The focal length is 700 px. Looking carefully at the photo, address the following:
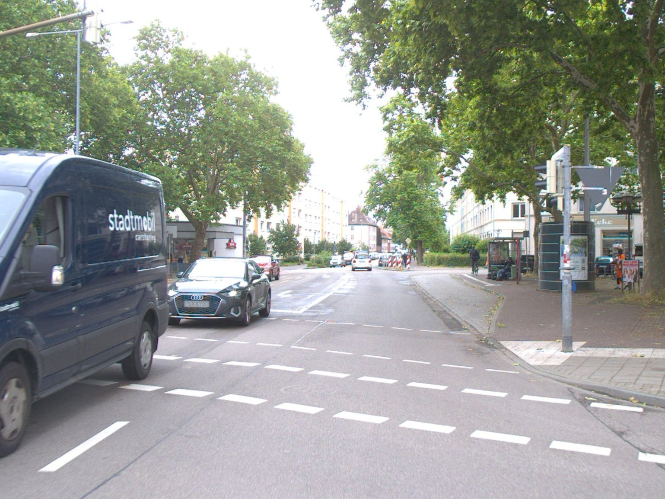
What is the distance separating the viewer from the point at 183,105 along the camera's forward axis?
53.2 meters

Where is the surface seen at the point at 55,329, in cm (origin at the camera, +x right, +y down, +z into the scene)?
(-228, 63, 583)

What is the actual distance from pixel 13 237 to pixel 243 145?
45939mm

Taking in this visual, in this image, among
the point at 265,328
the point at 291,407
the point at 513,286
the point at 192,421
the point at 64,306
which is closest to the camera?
the point at 64,306

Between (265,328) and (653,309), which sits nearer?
(265,328)

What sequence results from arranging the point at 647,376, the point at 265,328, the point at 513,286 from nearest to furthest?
the point at 647,376 → the point at 265,328 → the point at 513,286

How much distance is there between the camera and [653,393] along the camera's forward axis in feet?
26.3

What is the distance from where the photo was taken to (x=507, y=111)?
30545mm

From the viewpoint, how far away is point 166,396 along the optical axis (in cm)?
776

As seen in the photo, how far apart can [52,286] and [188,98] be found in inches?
1909

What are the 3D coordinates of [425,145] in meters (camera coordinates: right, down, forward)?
(4.86, -5.16, 36.24)

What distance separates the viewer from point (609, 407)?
7655 millimetres

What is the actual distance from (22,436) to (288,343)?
7390 mm

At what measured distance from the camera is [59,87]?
37.3m

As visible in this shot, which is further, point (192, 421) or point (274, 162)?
point (274, 162)

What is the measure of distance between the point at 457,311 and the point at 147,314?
580 inches

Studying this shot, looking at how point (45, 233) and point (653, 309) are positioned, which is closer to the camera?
point (45, 233)

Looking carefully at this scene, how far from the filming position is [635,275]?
27.7 m

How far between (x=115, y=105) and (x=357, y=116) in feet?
77.3

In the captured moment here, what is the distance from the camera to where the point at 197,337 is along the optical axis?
44.1 feet

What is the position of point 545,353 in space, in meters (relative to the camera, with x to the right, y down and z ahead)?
(3.66, 1.70, 11.89)

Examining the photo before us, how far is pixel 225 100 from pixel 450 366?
43.0 meters

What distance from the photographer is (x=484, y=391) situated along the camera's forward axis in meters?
8.60
